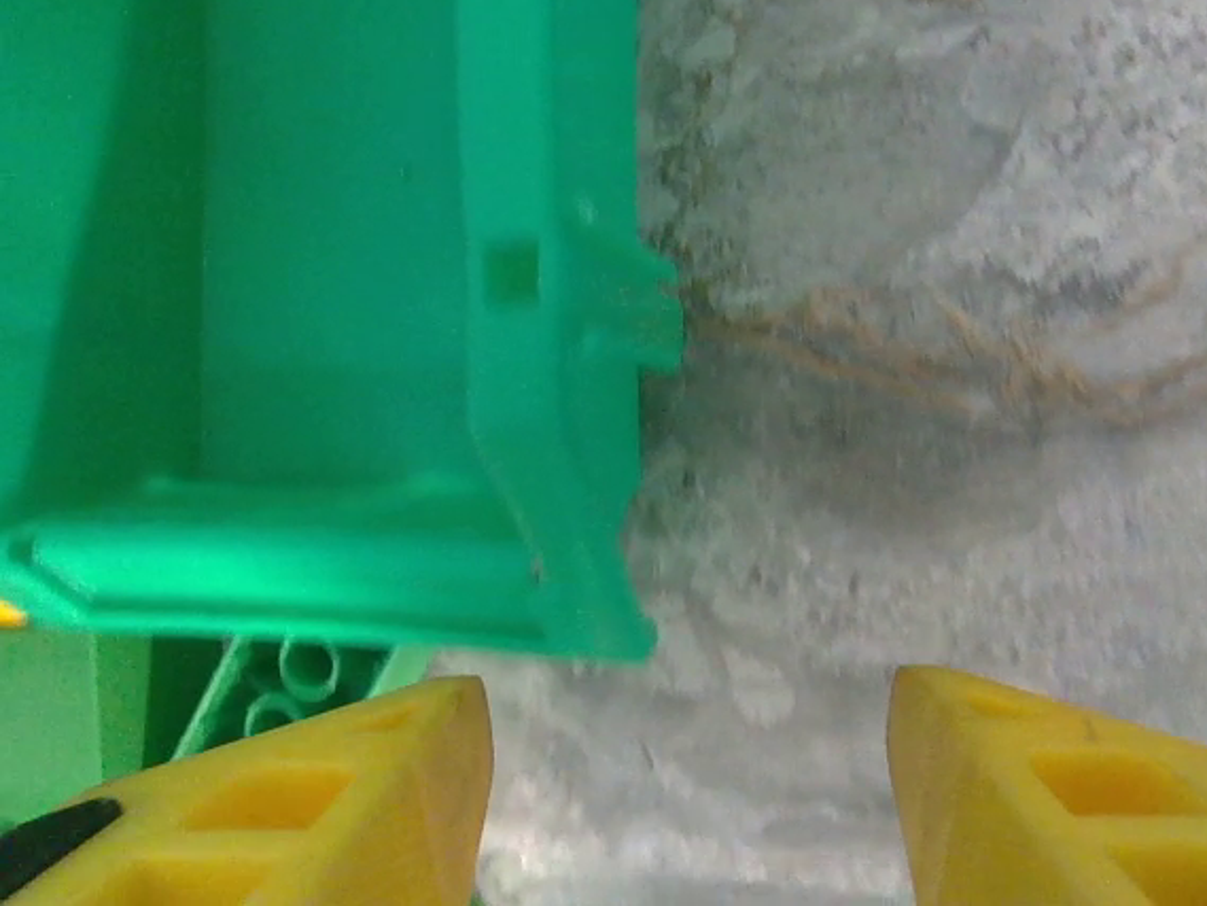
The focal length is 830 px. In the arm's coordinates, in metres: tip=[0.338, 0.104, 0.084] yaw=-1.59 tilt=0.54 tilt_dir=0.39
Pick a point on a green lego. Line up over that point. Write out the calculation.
Green lego: at (287, 684)
Where the gripper would land: (772, 598)
Error right in the image ≈ -0.091 m
Error up in the image ≈ -0.015 m
Image right, in the arm's axes = (cos(yaw), sin(yaw)) = (cos(-1.59), sin(-1.59)) = (-0.019, -1.000)
Image up, in the arm's axes = (-sin(yaw), cos(yaw)) = (1.000, -0.019)
Move = error right × image right + error up × image up = -0.091 × (-0.019, -1.000) + (-0.015) × (1.000, -0.019) = (-0.013, 0.091) m
Target = tip + move = (0.338, 0.104) + (-0.013, 0.091) = (0.325, 0.195) m
Distance to move = √((-0.013)² + 0.091²) = 0.092 m
Lined up before moving (within 0.02 m)? 0.092 ≥ 0.02, so no
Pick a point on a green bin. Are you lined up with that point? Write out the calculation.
Green bin: at (319, 206)
Where the gripper would land: (772, 598)
Error right in the image ≈ -0.092 m
Error up in the image ≈ 0.081 m
Image right, in the arm's axes = (cos(yaw), sin(yaw)) = (cos(-1.59), sin(-1.59)) = (-0.019, -1.000)
Image up, in the arm's axes = (-sin(yaw), cos(yaw)) = (1.000, -0.019)
Move = error right × image right + error up × image up = -0.092 × (-0.019, -1.000) + 0.081 × (1.000, -0.019) = (0.083, 0.090) m
Target = tip + move = (0.338, 0.104) + (0.083, 0.090) = (0.421, 0.194) m
Distance to move = √(0.083² + 0.090²) = 0.122 m
Lined up (within 0.02 m)? 0.122 ≥ 0.02, so no
